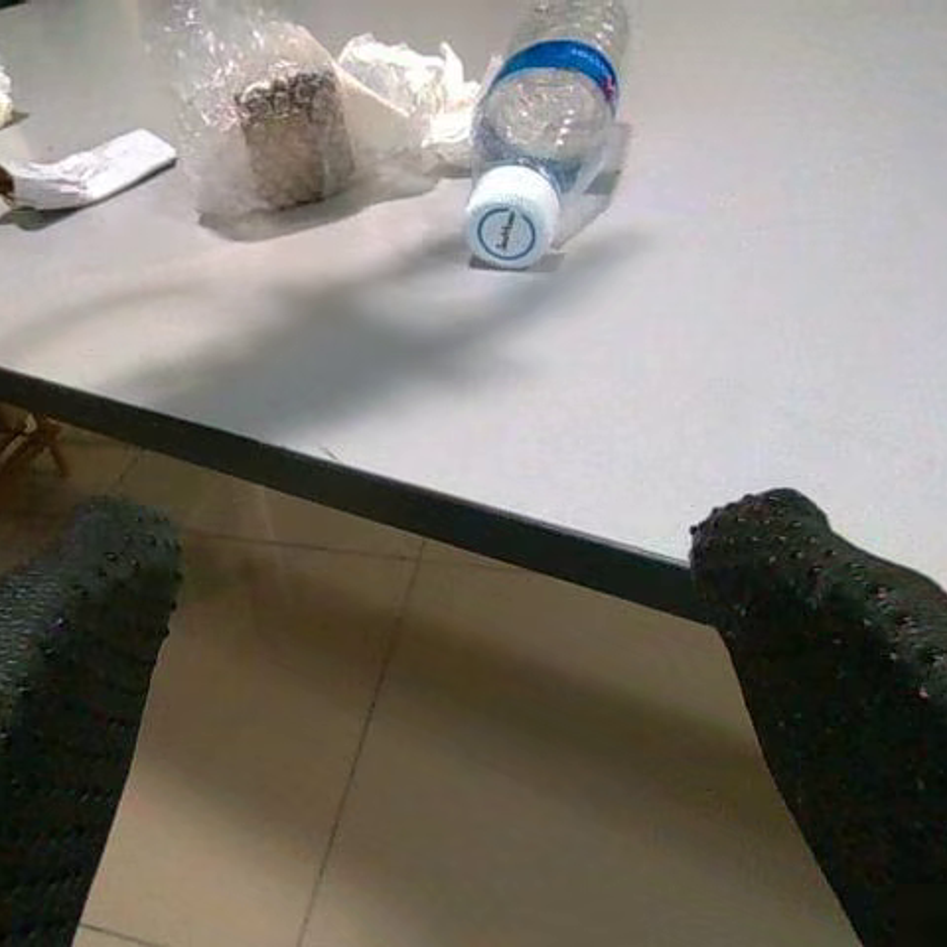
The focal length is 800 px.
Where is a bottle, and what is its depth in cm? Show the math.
Location: (545, 109)
Edges: (476, 117), (604, 142)
Apparent size = √((604 − 476)² + (142 − 117)²) = 130 px
Physical size ≈ 4.8 cm
Distance = focal length × physical size ÷ apparent size = 800 × 4.8 ÷ 130 = 29.5 cm
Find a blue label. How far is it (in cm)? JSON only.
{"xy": [559, 54], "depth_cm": 29.1}
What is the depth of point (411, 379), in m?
0.253
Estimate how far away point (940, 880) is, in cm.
6.3
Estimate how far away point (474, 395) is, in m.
0.242
